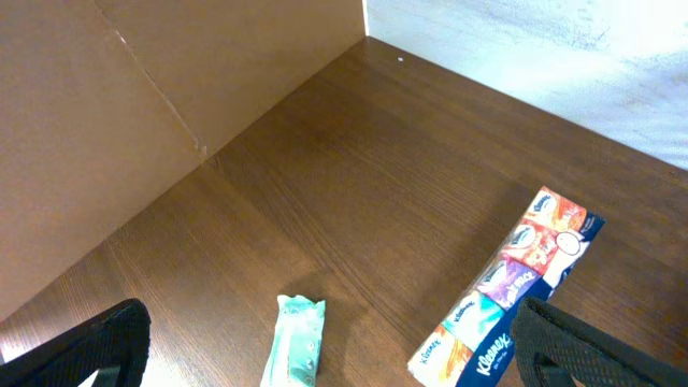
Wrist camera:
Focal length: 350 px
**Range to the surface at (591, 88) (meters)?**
Its depth is about 0.483 meters.

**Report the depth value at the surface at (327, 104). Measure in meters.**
The camera is 0.644 meters from the surface at (327, 104).

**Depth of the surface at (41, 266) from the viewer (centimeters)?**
The camera is 50.4 centimeters from the surface at (41, 266).

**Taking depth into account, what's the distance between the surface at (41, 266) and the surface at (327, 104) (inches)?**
Estimated: 20.1 inches.

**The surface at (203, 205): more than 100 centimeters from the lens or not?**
No

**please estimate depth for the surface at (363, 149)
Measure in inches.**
Close to 22.5 inches.

